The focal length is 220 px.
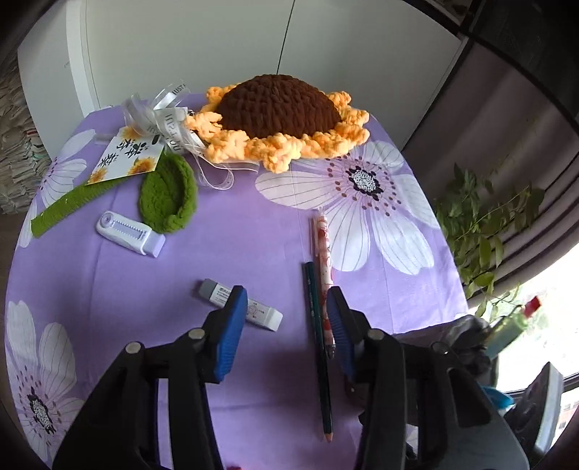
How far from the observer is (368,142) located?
31.3 cm

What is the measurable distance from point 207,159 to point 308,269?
5.04 inches

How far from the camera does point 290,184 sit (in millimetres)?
233

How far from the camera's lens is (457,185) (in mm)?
416

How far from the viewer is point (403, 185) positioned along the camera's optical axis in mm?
279

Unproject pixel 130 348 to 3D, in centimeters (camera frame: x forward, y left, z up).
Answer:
(6.2, 6.3, -4.4)

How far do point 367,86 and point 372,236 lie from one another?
54.2cm

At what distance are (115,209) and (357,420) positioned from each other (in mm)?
295

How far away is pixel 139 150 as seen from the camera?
0.573 ft

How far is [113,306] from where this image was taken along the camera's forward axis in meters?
0.132

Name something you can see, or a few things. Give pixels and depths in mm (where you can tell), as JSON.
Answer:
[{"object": "white correction tape", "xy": [130, 235], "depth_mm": 153}, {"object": "grey-and-white eraser", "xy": [260, 314], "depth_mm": 153}, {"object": "dark green pencil", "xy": [318, 347], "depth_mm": 156}, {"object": "crocheted sunflower", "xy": [279, 116], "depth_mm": 181}, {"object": "green strip", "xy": [69, 208]}, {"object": "pink patterned pen", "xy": [324, 260], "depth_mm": 186}]

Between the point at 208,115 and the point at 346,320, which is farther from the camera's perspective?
the point at 208,115

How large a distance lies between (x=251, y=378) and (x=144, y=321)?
0.302ft

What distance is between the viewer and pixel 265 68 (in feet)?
1.436

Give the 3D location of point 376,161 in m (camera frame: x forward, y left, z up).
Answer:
(0.293, -0.123, 0.109)

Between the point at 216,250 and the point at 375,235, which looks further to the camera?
the point at 375,235

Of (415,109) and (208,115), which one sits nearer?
(208,115)

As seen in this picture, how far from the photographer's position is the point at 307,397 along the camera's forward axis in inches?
5.31
